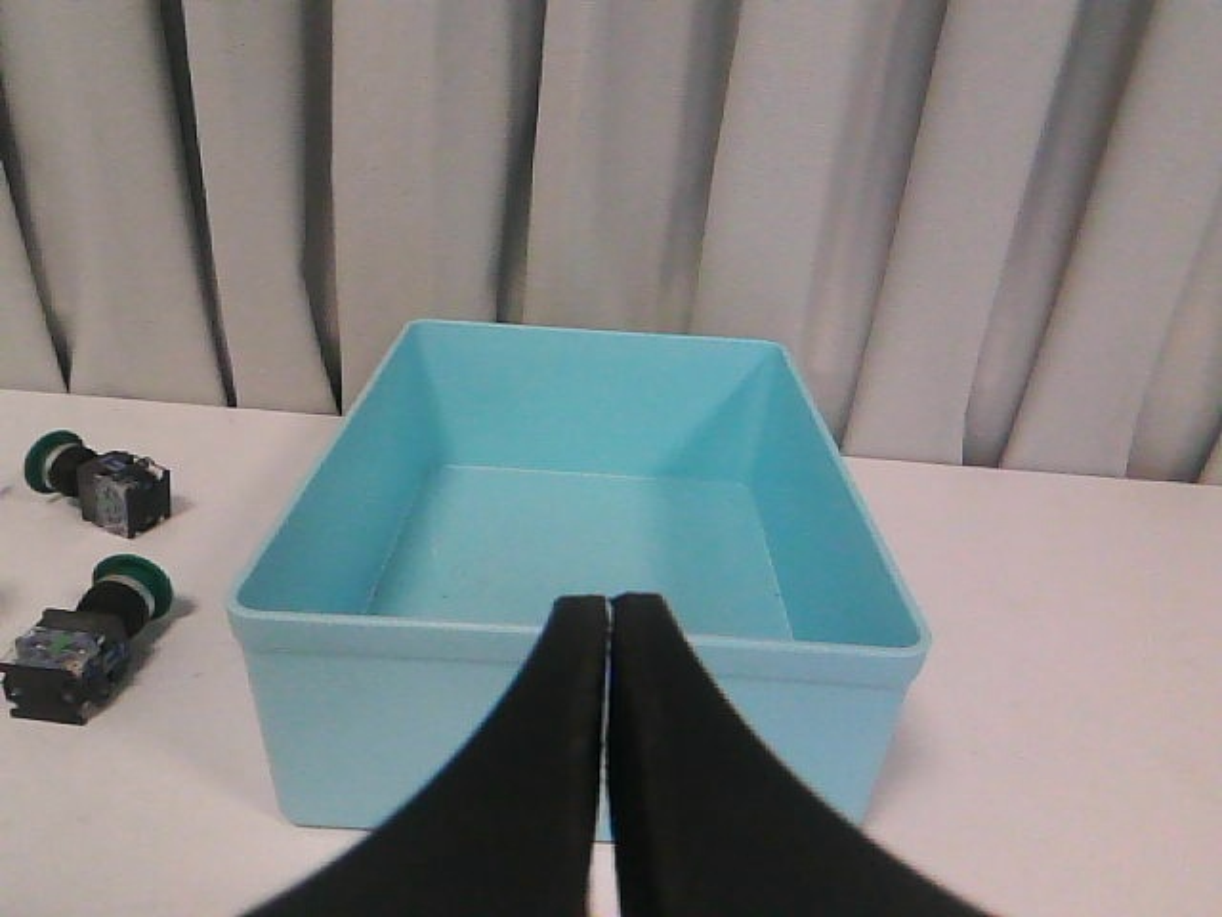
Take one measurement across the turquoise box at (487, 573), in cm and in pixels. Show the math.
Real span ≈ 23.6 cm
Edges: (241, 576), (896, 569)
Span in pixels = √((896 - 241)² + (576 - 569)²) = 655 px
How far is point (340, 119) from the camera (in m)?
0.567
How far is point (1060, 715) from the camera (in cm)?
44.1
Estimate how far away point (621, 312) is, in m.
0.639
